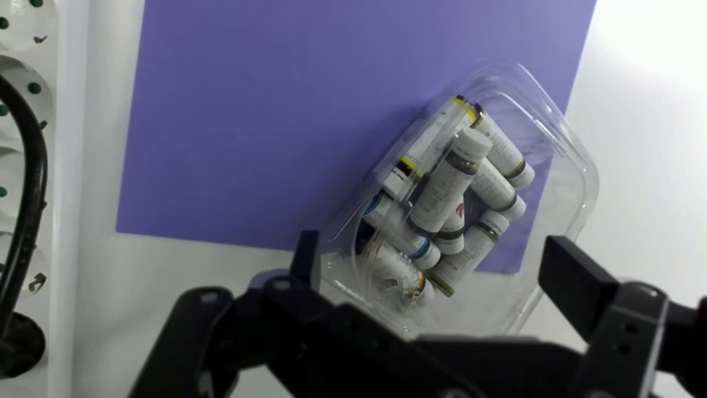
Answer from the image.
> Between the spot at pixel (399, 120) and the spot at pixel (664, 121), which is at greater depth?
spot at pixel (664, 121)
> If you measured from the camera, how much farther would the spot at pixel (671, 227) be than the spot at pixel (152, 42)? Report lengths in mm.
192
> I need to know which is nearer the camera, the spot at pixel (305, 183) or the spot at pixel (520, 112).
spot at pixel (305, 183)
